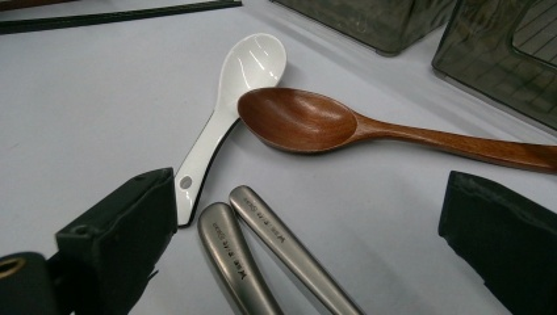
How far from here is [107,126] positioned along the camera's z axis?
18.2 centimetres

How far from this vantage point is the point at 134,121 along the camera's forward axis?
0.183m

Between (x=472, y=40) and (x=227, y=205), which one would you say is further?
(x=472, y=40)

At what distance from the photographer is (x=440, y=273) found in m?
0.113

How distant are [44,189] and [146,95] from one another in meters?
0.083

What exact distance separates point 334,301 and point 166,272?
0.071 m

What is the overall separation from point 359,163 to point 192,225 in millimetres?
89

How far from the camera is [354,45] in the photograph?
0.215 metres

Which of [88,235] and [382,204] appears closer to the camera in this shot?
[88,235]

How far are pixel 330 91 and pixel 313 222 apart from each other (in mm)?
93

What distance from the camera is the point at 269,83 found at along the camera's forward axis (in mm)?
174

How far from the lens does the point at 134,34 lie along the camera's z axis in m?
0.253

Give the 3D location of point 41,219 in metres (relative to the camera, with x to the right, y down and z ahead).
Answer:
(-0.120, 0.032, 0.143)

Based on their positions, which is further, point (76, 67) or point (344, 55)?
point (76, 67)

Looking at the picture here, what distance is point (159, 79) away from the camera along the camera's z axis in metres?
0.209

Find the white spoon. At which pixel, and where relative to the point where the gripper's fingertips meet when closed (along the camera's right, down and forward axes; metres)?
(226, 104), offset (-0.039, -0.038, 0.055)

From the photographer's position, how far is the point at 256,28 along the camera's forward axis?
24.2 cm

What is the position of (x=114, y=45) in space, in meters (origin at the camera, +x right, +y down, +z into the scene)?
(-0.141, -0.097, 0.246)
